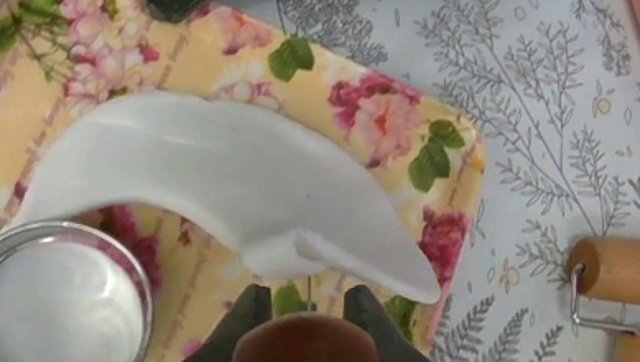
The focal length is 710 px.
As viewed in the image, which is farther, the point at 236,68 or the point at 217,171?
the point at 236,68

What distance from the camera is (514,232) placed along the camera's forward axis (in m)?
0.332

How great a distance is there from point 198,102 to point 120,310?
0.088 m

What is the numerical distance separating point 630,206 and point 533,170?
5.5 cm

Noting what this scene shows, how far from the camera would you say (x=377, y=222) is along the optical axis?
29.4 centimetres

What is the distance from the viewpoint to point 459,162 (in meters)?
0.323

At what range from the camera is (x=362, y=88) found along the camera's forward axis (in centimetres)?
31.6

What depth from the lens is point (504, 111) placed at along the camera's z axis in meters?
0.341

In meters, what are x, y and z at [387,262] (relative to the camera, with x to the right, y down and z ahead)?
(0.026, 0.032, 0.281)

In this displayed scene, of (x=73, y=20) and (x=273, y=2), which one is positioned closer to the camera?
(x=73, y=20)

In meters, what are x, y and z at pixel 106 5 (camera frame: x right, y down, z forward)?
(-0.089, -0.073, 0.298)

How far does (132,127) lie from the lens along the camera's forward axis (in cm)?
28.0

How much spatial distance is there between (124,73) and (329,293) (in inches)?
4.95

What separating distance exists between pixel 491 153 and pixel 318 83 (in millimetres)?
89

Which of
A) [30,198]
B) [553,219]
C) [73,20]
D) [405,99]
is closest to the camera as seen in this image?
[30,198]

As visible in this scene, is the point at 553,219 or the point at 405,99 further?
the point at 553,219

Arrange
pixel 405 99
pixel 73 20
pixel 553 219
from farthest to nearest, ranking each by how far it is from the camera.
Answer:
pixel 553 219
pixel 405 99
pixel 73 20

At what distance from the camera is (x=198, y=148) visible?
0.918ft

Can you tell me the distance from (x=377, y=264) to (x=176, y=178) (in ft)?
0.277

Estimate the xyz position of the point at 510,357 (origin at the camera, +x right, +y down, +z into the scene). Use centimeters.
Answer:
(8.7, 8.1, 32.2)

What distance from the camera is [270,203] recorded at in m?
0.275

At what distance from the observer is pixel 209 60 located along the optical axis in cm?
30.5

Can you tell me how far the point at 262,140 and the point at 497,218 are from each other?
0.119 m
